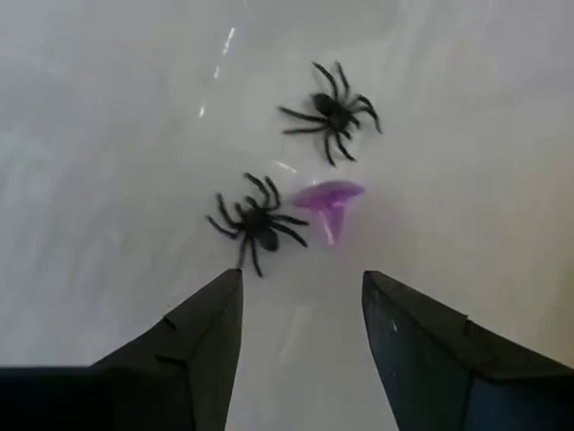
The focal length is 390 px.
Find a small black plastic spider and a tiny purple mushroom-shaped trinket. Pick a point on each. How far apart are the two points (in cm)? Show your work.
Small black plastic spider: at (256, 224), depth: about 13.0 cm
Tiny purple mushroom-shaped trinket: at (329, 200), depth: about 13.4 cm
Difference across the image: about 2.6 cm
Depth difference = 13.4 - 13.0 = 0.4 cm
Total distance = sqrt(difference across the image^2 + depth difference^2) = sqrt(2.6^2 + 0.4^2) = 2.6 cm
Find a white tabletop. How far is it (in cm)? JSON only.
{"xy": [40, 168], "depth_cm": 11.9}
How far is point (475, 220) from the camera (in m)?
0.145
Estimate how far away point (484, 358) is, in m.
0.060
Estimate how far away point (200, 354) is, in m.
0.064
